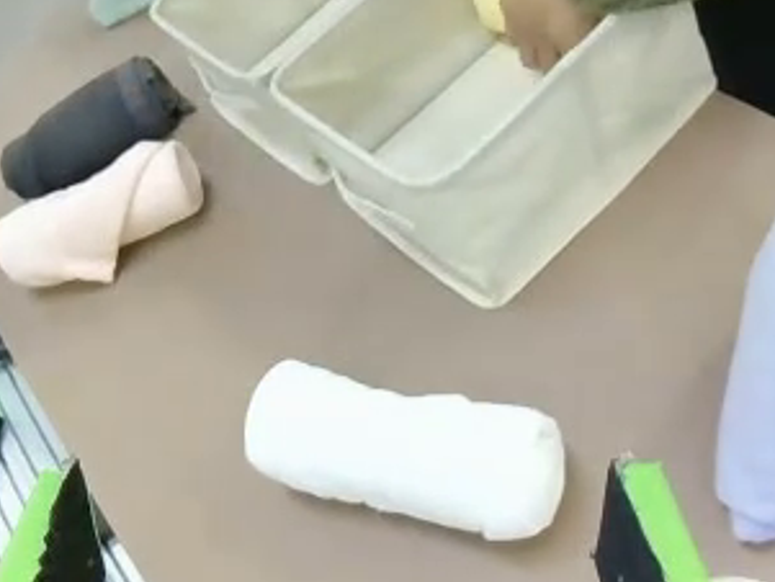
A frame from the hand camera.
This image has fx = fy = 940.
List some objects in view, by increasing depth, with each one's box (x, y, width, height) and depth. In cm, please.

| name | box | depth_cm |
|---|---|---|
| white rolled towel | [245, 361, 319, 180] | 53.8 |
| dark gray rolled towel | [0, 57, 193, 144] | 95.7 |

